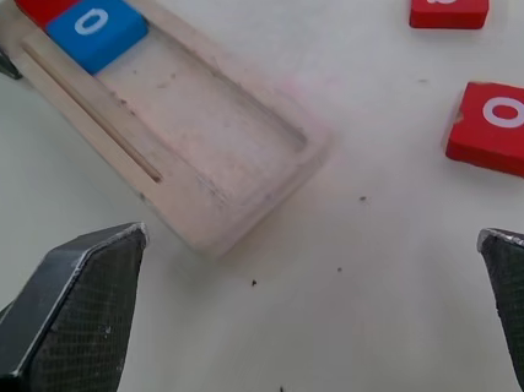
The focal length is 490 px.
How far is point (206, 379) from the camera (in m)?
0.14
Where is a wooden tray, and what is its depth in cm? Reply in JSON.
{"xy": [215, 146], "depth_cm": 17.9}
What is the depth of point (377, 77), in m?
0.19
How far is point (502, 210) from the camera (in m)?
0.15
